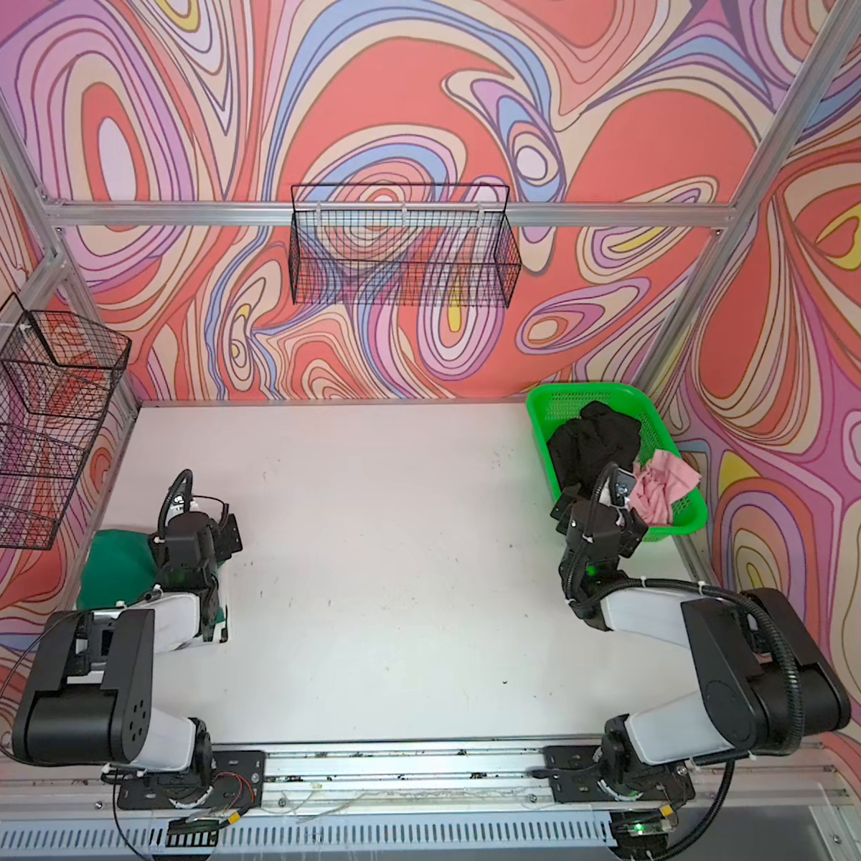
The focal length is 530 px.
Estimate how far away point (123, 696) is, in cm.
44.1
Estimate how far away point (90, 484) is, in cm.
108.8
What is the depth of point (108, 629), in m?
0.502
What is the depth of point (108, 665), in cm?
49.7
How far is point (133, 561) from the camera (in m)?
0.854
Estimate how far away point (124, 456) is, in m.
1.155
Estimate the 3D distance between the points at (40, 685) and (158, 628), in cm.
12.5
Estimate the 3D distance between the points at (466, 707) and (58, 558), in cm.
77.2
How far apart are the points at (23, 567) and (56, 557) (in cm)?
10.1
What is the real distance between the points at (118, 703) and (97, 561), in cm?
46.8
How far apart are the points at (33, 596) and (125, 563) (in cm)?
19.2
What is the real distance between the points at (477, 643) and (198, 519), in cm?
50.1
